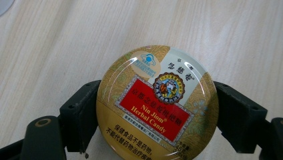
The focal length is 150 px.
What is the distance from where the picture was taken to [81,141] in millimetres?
68

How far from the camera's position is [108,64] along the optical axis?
0.365 ft

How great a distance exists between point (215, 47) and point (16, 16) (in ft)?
0.526

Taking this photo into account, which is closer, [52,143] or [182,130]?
[52,143]

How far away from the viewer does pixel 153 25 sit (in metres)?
0.117

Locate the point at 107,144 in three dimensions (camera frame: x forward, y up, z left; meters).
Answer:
(0.104, -0.046, 0.025)

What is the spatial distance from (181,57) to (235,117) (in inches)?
1.62

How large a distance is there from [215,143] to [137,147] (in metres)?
0.066

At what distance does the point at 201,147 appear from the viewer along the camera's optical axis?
0.076m

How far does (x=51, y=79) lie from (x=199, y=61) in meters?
0.115

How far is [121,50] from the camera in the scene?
11.3 centimetres

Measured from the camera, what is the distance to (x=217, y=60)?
114 millimetres

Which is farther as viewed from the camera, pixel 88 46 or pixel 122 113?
pixel 88 46

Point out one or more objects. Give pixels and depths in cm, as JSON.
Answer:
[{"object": "round gold metal candy tin", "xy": [157, 104], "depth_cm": 7.8}]

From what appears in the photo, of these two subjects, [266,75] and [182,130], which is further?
[266,75]

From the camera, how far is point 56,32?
0.372ft

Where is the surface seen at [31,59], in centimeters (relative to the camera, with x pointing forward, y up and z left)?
(11.0, 1.6, 8.4)

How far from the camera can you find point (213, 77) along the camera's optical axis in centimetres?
11.2
